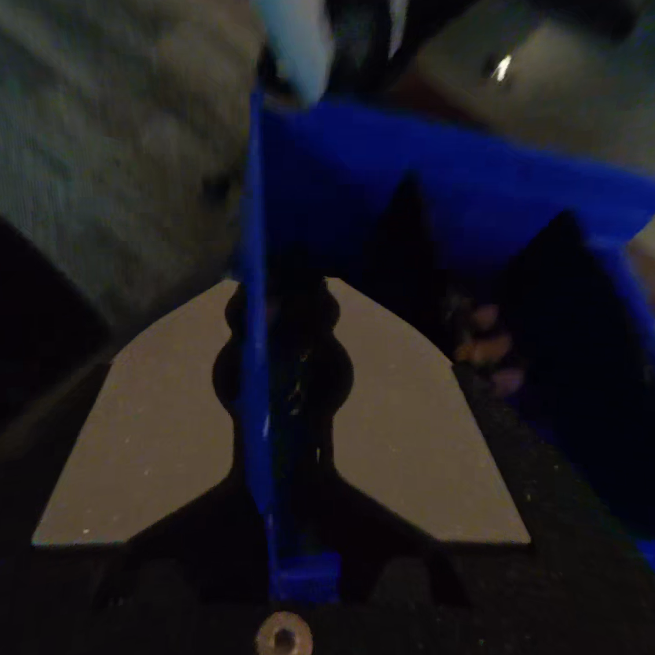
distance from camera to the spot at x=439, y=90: 38.4 centimetres
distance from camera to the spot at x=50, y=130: 104.1 centimetres
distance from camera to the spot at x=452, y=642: 5.1 centimetres
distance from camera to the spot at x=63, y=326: 29.8 centimetres
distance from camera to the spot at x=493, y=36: 45.2 centimetres
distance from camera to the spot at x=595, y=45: 52.6 centimetres
